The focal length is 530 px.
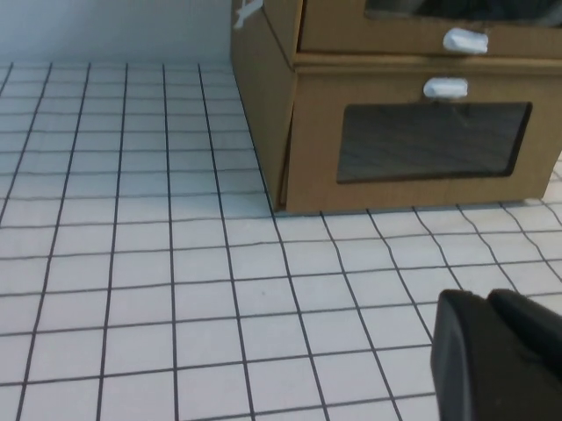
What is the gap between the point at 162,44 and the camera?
0.737 metres

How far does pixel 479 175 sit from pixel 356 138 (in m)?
0.142

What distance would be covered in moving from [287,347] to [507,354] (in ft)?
1.027

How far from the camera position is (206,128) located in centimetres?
62.2

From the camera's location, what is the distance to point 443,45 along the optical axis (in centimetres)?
44.7

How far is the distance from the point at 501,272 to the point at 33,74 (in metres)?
0.597

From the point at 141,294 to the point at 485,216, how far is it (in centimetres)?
34.4

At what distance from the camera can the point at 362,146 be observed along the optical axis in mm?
488

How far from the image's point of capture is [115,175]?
532 millimetres

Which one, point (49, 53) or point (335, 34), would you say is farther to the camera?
point (49, 53)

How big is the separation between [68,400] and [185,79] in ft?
1.579

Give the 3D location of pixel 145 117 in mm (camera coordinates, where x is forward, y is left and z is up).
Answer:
(627, 153, 118)

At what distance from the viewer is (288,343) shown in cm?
39.4

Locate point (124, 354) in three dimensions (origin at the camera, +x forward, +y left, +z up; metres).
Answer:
(0.373, 0.105, -0.096)

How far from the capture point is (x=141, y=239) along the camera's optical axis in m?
0.464

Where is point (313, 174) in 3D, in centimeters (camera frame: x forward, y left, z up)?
(48.5, -3.5, 4.0)

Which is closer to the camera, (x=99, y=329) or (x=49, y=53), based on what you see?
(x=99, y=329)

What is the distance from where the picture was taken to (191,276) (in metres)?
0.436

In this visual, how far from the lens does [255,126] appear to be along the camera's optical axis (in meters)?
0.593

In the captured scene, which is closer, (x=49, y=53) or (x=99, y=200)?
(x=99, y=200)

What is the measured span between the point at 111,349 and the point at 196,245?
0.122m
